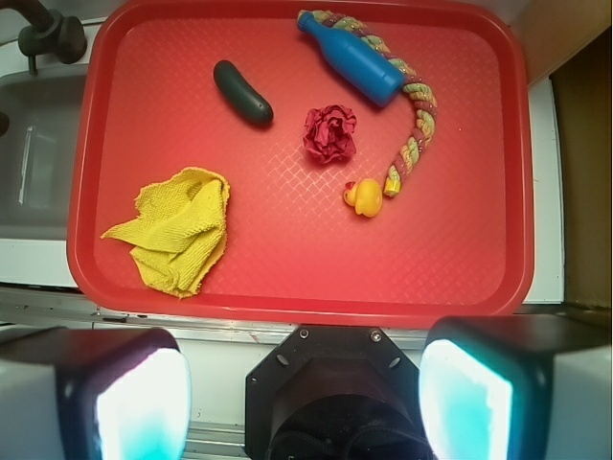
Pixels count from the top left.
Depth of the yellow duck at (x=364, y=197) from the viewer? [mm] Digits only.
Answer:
257
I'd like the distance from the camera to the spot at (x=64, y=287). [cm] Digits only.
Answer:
28.6
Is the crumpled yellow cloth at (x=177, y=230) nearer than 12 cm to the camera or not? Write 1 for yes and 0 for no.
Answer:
0
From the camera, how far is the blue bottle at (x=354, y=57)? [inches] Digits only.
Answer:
10.3
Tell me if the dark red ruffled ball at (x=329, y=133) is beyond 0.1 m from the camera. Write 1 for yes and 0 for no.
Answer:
1
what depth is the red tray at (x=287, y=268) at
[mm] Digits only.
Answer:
279
